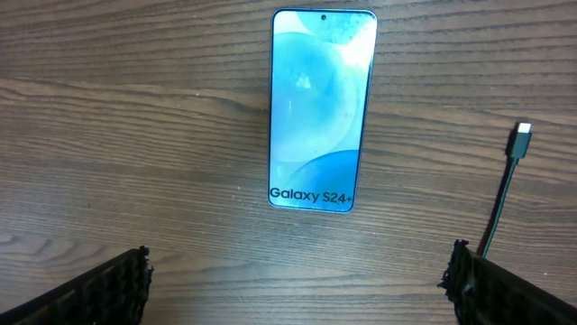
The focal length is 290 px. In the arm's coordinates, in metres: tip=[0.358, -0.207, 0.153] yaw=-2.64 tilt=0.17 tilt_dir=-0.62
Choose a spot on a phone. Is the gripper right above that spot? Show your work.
Phone: pixel (323, 37)
Where the gripper would land: (302, 150)
Error right in the image ≈ 0.014 m
Error up in the image ≈ 0.085 m
Image right, in the arm's axes = (cos(yaw), sin(yaw)) = (cos(-2.64), sin(-2.64)) = (-0.877, -0.481)
Image up, in the arm's axes = (-sin(yaw), cos(yaw)) = (0.481, -0.877)
Move = error right × image right + error up × image up = 0.014 × (-0.877, -0.481) + 0.085 × (0.481, -0.877) = (0.029, -0.081) m
New position = tip + move = (0.358, -0.207) + (0.029, -0.081) = (0.387, -0.288) m
Length of the move = √(0.029² + (-0.081)²) = 0.086 m
Lined up (within 0.02 m)? 0.086 ≥ 0.02, so no
